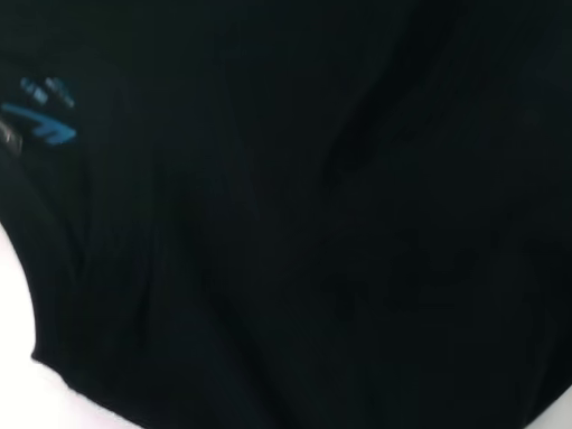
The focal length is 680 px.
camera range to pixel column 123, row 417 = 26.1 centimeters.
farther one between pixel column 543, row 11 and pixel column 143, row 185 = Pixel column 143, row 185.
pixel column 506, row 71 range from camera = 22.9 centimeters.
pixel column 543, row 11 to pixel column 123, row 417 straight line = 20.9 centimeters.
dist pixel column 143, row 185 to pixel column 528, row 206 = 14.5 centimeters.
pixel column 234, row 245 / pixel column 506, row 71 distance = 11.4 centimeters.
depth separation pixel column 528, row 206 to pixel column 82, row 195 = 6.1 centimeters.
